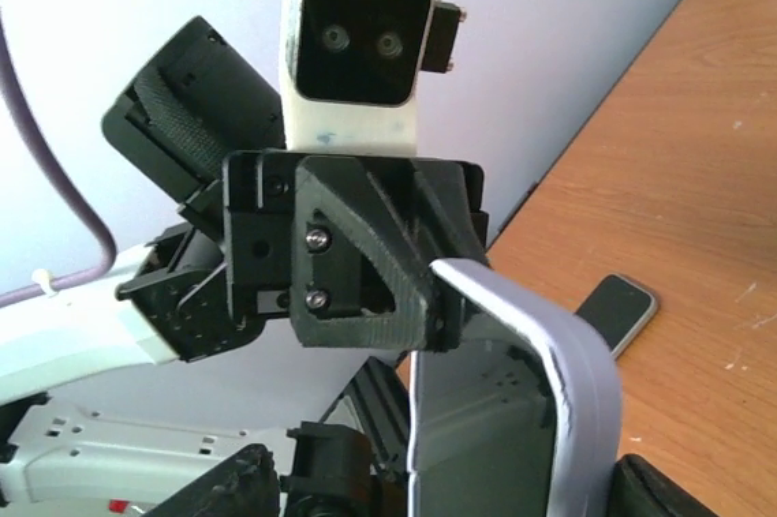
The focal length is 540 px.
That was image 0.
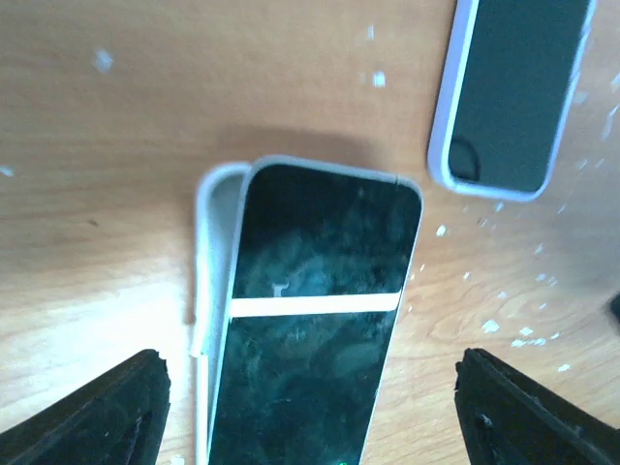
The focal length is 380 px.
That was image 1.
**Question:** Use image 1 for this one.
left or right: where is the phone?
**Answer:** right

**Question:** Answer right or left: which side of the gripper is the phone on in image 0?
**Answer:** right

